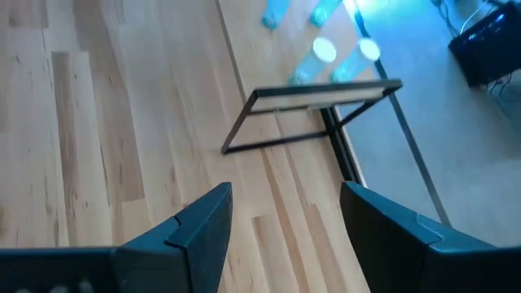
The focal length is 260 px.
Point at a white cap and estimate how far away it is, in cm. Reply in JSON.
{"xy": [324, 50], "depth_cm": 25.7}
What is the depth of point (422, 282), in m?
0.061
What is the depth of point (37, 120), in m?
0.331
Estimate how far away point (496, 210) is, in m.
1.905
